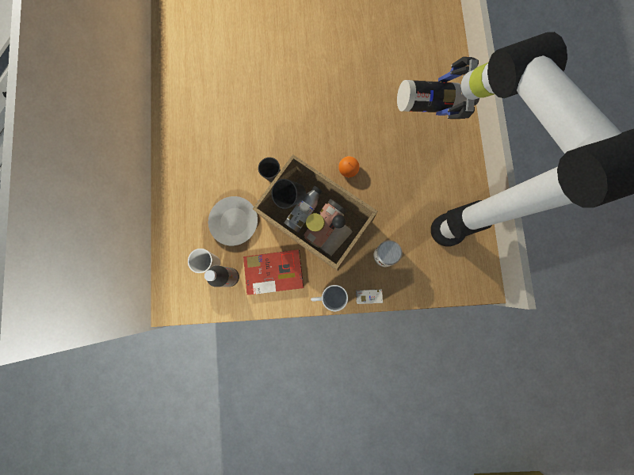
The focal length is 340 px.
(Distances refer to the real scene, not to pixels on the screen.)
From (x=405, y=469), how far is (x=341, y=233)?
49.92 inches

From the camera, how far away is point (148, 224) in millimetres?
1166

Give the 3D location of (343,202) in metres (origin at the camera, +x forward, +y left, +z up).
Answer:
(1.094, -0.085, 0.113)

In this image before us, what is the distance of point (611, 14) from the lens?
1.840 metres

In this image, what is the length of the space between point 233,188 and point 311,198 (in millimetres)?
320

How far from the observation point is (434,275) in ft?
3.581

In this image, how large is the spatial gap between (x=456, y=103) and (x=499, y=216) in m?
0.305

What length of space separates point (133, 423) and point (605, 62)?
10.096 ft

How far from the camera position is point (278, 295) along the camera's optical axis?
111.6 centimetres

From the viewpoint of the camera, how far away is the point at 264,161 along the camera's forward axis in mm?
1112

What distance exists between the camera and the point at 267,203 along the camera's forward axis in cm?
104.6

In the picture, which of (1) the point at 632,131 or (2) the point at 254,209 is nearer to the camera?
(1) the point at 632,131

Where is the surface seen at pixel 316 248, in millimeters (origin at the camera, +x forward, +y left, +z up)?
(1126, 1, -38)

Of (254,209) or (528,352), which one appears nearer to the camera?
(254,209)

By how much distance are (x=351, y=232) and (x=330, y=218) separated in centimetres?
10.4

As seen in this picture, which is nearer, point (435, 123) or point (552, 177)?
point (552, 177)

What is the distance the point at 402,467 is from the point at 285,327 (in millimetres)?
847

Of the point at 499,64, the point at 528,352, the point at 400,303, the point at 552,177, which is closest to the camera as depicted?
the point at 552,177

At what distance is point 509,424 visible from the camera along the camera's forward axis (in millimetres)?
1592

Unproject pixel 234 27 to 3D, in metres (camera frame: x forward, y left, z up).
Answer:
(1.267, 0.308, 0.783)

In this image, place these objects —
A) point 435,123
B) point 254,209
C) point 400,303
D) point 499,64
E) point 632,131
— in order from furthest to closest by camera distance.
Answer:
point 435,123 > point 400,303 > point 254,209 > point 499,64 > point 632,131

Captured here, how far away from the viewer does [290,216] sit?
1.025 meters

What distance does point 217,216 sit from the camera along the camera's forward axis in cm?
115.9
